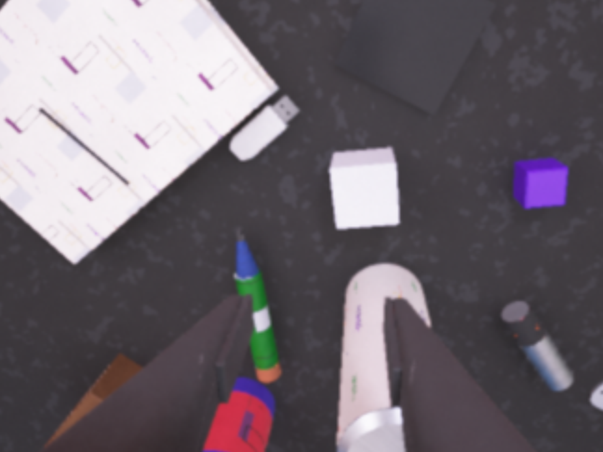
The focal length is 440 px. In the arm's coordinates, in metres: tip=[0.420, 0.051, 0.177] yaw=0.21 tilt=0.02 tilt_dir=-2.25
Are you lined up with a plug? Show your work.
Plug: pixel (263, 129)
Going straight down, the gripper lands at: (336, 196)
Gap right in the picture ~ -0.045 m
Gap up in the picture ~ 0.032 m
Picture right, in the arm's axes = (cos(yaw), sin(yaw)) = (cos(0.21), sin(0.21)) = (0.978, 0.208)
Picture up, in the arm's axes = (-sin(yaw), cos(yaw)) = (-0.208, 0.978)
Move = gap right * picture right + gap up * picture up = -0.045 * (0.978, 0.208) + 0.032 * (-0.208, 0.978) = (-0.051, 0.022) m
Goal = tip + move = (0.420, 0.051) + (-0.051, 0.022) = (0.369, 0.073) m
Distance to move = sqrt((-0.051)**2 + 0.022**2) = 0.056 m
Lined up (within 0.02 m)? 0.056 >= 0.02, so no
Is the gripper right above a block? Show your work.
Block: pixel (365, 188)
Going straight down, the gripper lands at: (336, 196)
Gap right in the picture ~ 0.017 m
Gap up in the picture ~ 0.006 m
Picture right, in the arm's axes = (cos(yaw), sin(yaw)) = (cos(0.21), sin(0.21)) = (0.978, 0.208)
Picture up, in the arm's axes = (-sin(yaw), cos(yaw)) = (-0.208, 0.978)
Move = gap right * picture right + gap up * picture up = 0.017 * (0.978, 0.208) + 0.006 * (-0.208, 0.978) = (0.015, 0.009) m
Goal = tip + move = (0.420, 0.051) + (0.015, 0.009) = (0.435, 0.060) m
Distance to move = sqrt(0.015**2 + 0.009**2) = 0.017 m
Lined up (within 0.02 m)? 0.017 < 0.02, so yes
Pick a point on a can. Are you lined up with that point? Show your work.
Can: pixel (367, 387)
Going straight down, the gripper lands at: (336, 196)
Gap right in the picture ~ 0.018 m
Gap up in the picture ~ -0.062 m
Picture right, in the arm's axes = (cos(yaw), sin(yaw)) = (cos(0.21), sin(0.21)) = (0.978, 0.208)
Picture up, in the arm's axes = (-sin(yaw), cos(yaw)) = (-0.208, 0.978)
Move = gap right * picture right + gap up * picture up = 0.018 * (0.978, 0.208) + (-0.062) * (-0.208, 0.978) = (0.030, -0.057) m
Goal = tip + move = (0.420, 0.051) + (0.030, -0.057) = (0.450, -0.006) m
Distance to move = sqrt(0.030**2 + (-0.057)**2) = 0.064 m
Lined up (within 0.02 m)? 0.064 >= 0.02, so no
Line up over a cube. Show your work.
Cube: pixel (540, 183)
Going straight down, the gripper lands at: (336, 196)
Gap right in the picture ~ 0.116 m
Gap up in the picture ~ 0.007 m
Picture right, in the arm's axes = (cos(yaw), sin(yaw)) = (cos(0.21), sin(0.21)) = (0.978, 0.208)
Picture up, in the arm's axes = (-sin(yaw), cos(yaw)) = (-0.208, 0.978)
Move = gap right * picture right + gap up * picture up = 0.116 * (0.978, 0.208) + 0.007 * (-0.208, 0.978) = (0.112, 0.031) m
Goal = tip + move = (0.420, 0.051) + (0.112, 0.031) = (0.532, 0.082) m
Distance to move = sqrt(0.112**2 + 0.031**2) = 0.116 m
Lined up before moving (within 0.02 m)? 0.116 >= 0.02, so no
